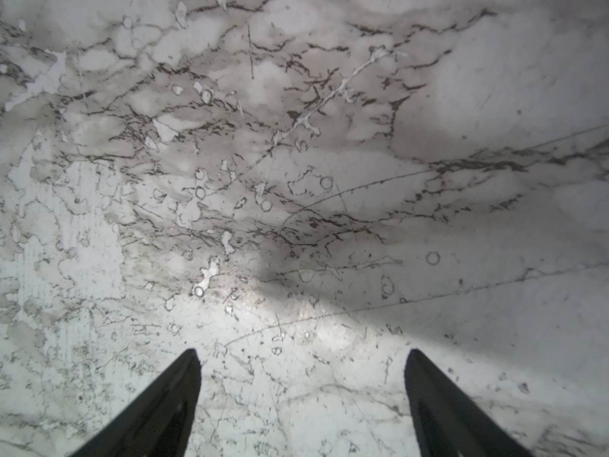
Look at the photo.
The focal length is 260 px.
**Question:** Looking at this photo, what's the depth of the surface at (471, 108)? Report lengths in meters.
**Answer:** 0.095 meters, roughly.

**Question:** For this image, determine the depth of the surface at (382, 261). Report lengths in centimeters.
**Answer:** 11.1 centimeters, roughly.

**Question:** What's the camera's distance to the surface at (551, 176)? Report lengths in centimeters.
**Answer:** The surface at (551, 176) sits about 9.4 centimeters away.

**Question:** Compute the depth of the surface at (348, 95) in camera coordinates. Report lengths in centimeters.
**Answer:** 10.1 centimeters or so.

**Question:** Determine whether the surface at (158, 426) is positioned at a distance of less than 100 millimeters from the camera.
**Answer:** Yes

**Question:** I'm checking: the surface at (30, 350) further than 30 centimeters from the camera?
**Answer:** No

